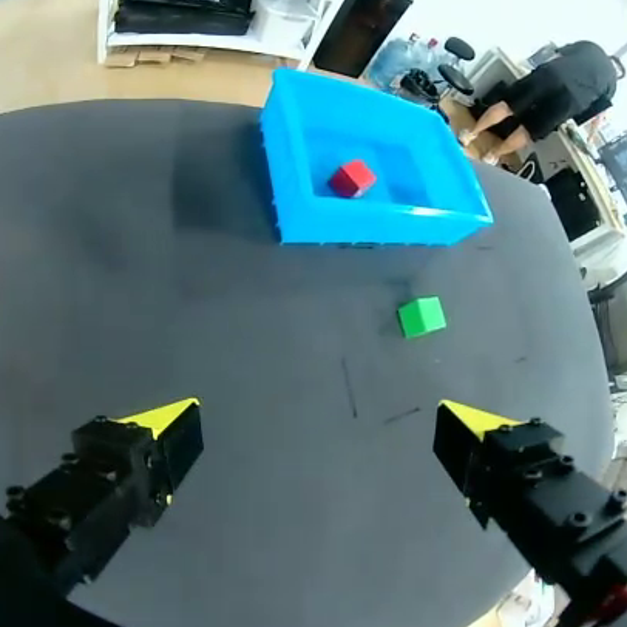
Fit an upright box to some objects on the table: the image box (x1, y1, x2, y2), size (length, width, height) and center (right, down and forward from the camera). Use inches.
- green cube: [398, 297, 446, 338], [1.2, 1.1, 1.2], [3.9, 0.2, 11.4] in

